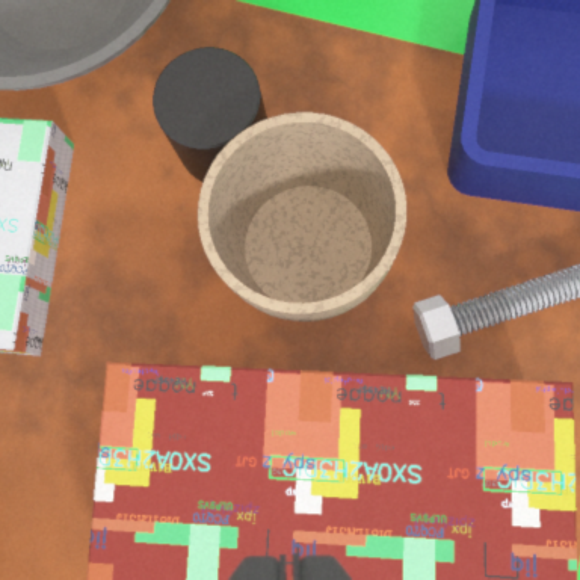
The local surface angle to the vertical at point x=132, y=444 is 90°.
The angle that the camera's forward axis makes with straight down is 11°.
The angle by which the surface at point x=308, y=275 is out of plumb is 90°.
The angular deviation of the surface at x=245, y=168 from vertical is 4°.
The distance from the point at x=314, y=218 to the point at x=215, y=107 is 5.6 centimeters.
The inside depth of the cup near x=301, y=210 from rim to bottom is 4.6 centimeters.
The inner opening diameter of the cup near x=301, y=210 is 5.9 centimeters.
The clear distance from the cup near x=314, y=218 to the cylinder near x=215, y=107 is 0.6 centimeters.
